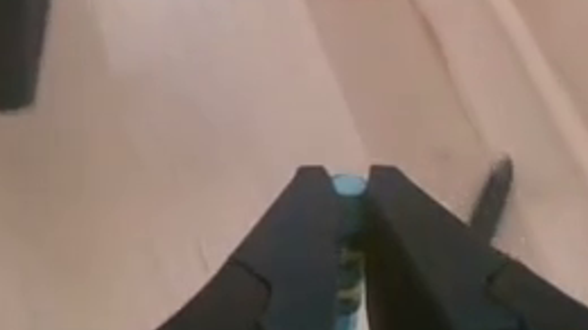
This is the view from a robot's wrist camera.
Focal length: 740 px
Prompt: Looking at this photo, what's the depth of pixel (514, 77) (inches)? A rough figure will do. Leave out the unit.
Response: 13

Prompt: Pixel (469, 5) from pixel (385, 294), distance (inches)? A rough figure will do. Leave out the unit.
Response: 11

Prompt: Depth of pixel (433, 127) from the viewer (inches)? A rough figure will do. Leave out the unit.
Response: 12

Prompt: What's the spatial distance between pixel (195, 218) and pixel (514, 77) (inches)? A rough figure will do. Leave out the unit.
Response: 6

